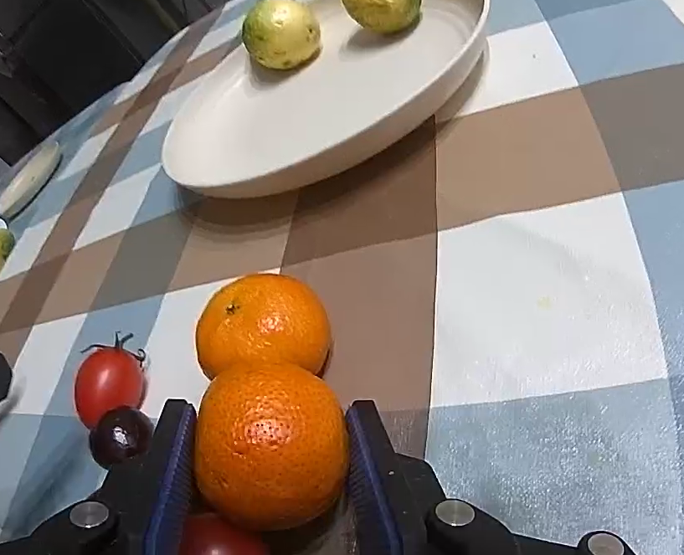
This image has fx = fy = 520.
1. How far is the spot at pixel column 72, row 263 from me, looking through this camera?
The depth is 0.318 m.
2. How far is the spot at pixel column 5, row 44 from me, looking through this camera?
The depth is 1.922 m.
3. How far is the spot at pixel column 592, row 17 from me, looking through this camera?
The depth is 0.212 m.
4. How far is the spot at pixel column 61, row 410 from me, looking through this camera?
The depth is 0.220 m.
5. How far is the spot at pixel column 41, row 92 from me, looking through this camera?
The depth is 2.180 m.
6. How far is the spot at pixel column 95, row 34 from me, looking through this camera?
The depth is 1.804 m.
